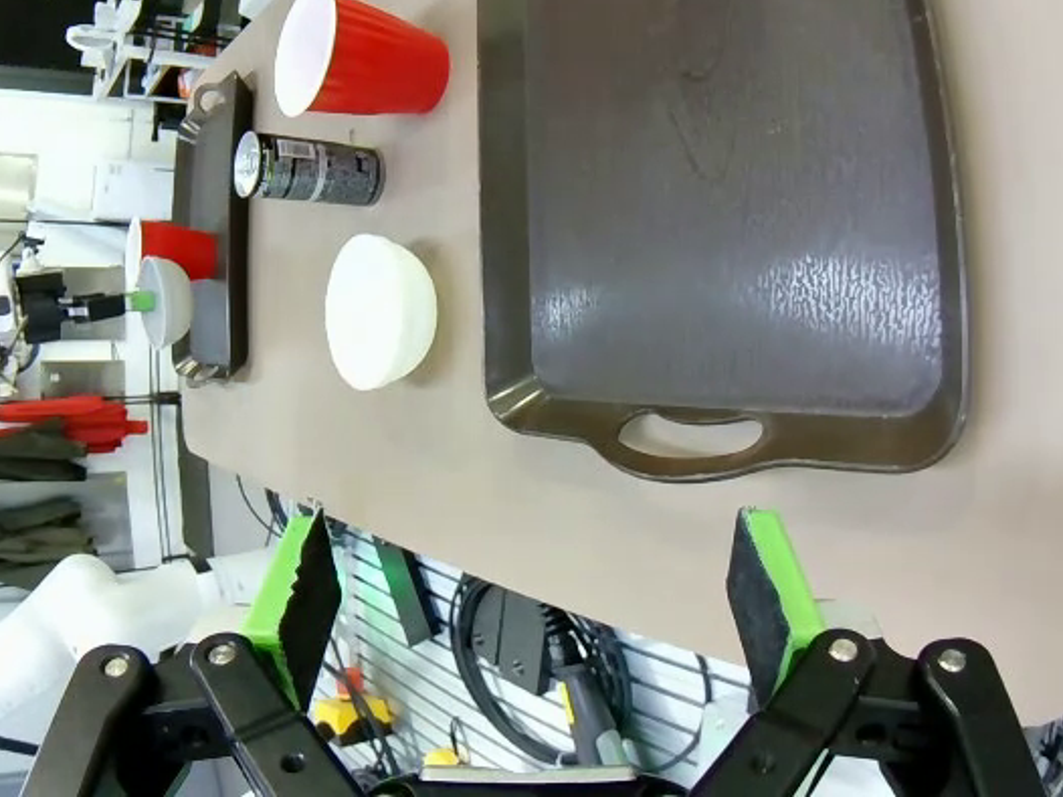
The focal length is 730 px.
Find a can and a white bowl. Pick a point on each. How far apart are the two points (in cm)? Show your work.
Can: pixel (277, 168), depth ≈ 53.2 cm
White bowl: pixel (380, 300), depth ≈ 52.1 cm
Difference in the image plane ≈ 13.3 cm
Depth difference = 53.2 - 52.1 = 1.1 cm
Total distance = √(difference in the image plane² + depth difference²) = √(13.3² + 1.1²) = 13.3 cm
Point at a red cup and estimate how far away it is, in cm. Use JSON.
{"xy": [348, 57], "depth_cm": 45.9}
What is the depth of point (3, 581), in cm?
320.3
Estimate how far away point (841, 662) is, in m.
0.086
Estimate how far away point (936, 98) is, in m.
0.254
